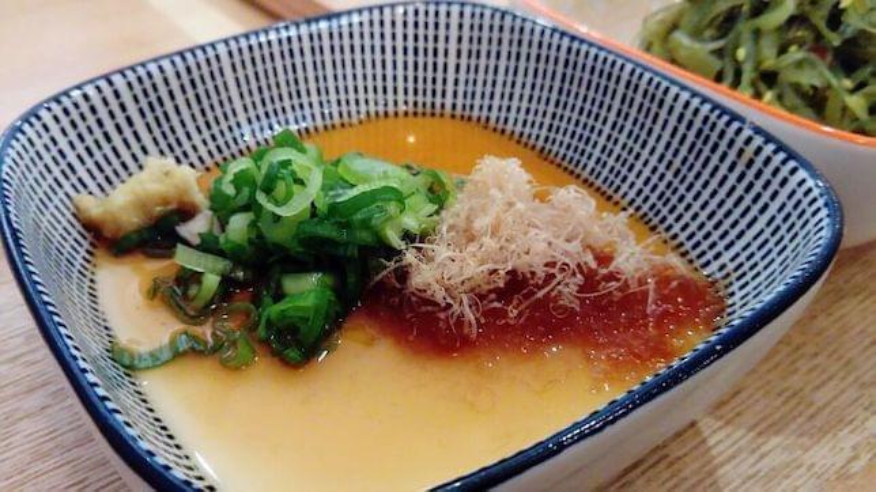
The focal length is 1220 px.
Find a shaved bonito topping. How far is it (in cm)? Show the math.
Pixel: (517, 243)
Edge pixels: (378, 276), (675, 257)
Span in the image = sqrt((675 - 378)**2 + (276 - 257)**2) = 298 px
True span ~ 4.2 cm
Depth = focal length * true span / span in the image = 1220 * 4.2 / 298 = 17.2 cm
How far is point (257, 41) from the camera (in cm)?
20.1
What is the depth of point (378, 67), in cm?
21.1
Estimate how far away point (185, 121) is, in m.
0.195
